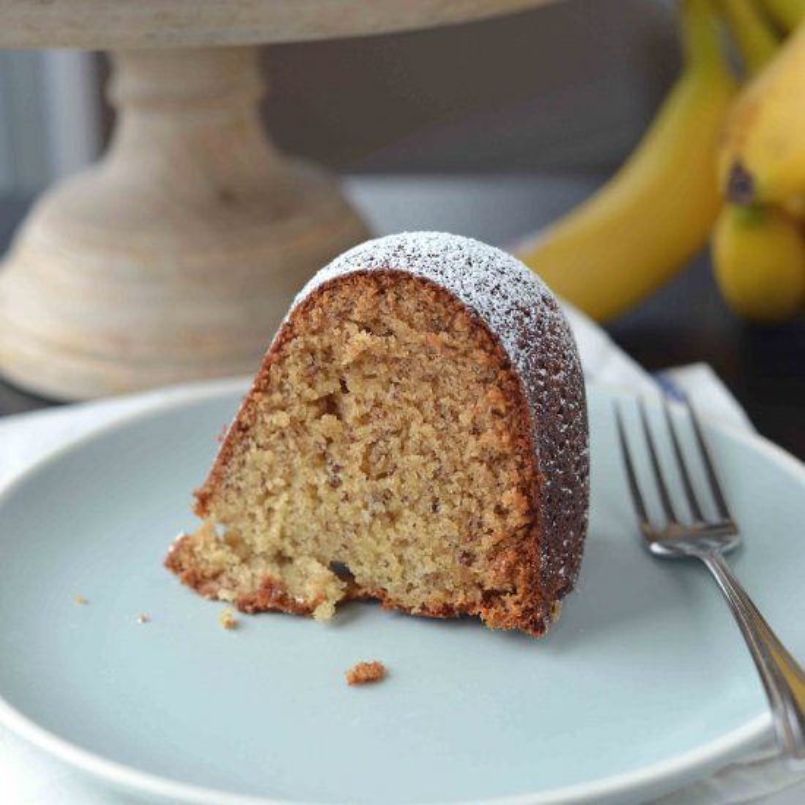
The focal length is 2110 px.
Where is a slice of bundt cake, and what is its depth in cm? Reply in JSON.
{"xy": [406, 447], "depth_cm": 42.8}
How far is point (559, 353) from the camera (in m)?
0.426
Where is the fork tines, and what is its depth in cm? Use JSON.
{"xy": [679, 466], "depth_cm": 47.4}
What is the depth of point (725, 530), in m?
0.450
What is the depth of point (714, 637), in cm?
41.6
